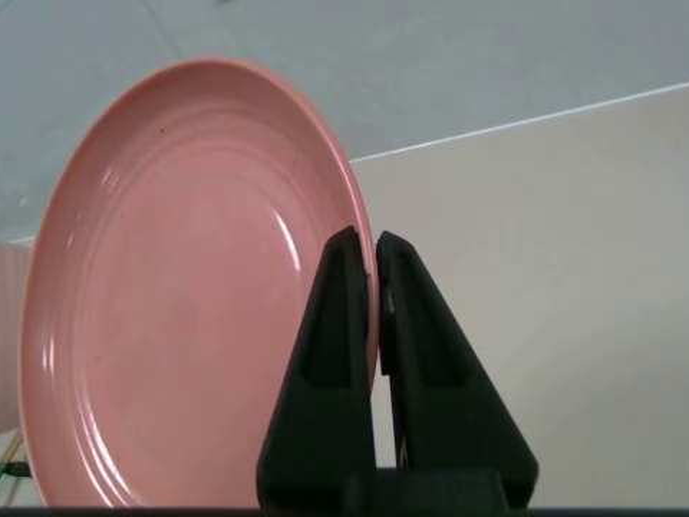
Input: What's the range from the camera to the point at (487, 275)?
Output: 0.422 m
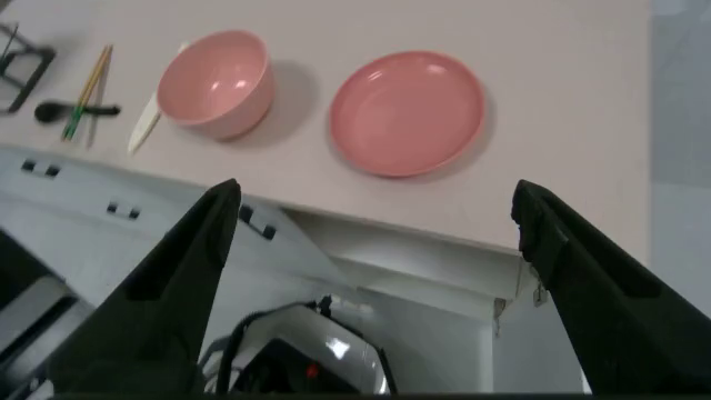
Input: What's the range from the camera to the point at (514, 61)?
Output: 0.407 m
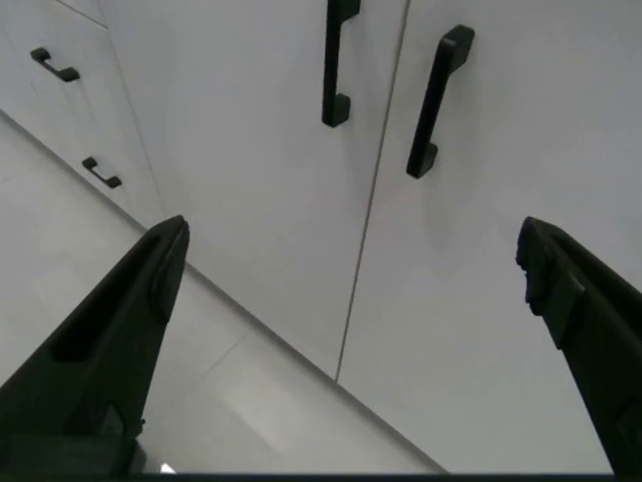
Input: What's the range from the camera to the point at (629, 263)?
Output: 0.248 m
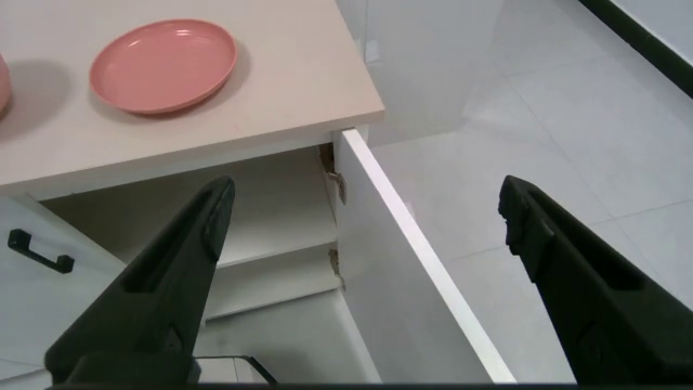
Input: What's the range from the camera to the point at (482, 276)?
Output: 1.052 m
